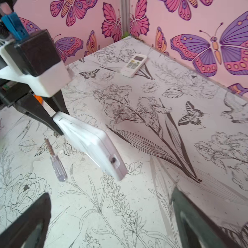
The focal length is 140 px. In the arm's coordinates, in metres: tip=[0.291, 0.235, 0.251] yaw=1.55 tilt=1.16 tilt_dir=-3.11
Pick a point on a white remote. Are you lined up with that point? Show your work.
White remote: pixel (92, 146)
Where the gripper would land, going straight down: (124, 228)
Gap right in the picture: about -0.015 m
Gap up in the picture: about 0.039 m
Picture right, in the arm's axes = (cos(yaw), sin(yaw)) = (cos(1.55), sin(1.55)) = (0.021, 1.000)
Picture up, in the arm's axes = (-sin(yaw), cos(yaw)) = (-1.000, 0.021)
Move = gap right * picture right + gap up * picture up = -0.015 * (0.021, 1.000) + 0.039 * (-1.000, 0.021) = (-0.039, -0.014) m
Target = tip + move = (0.291, 0.235) + (-0.039, -0.014) = (0.252, 0.221) m
Distance to move = sqrt((-0.039)^2 + (-0.014)^2) = 0.041 m
Lined up (within 0.02 m)? 0.041 >= 0.02, so no
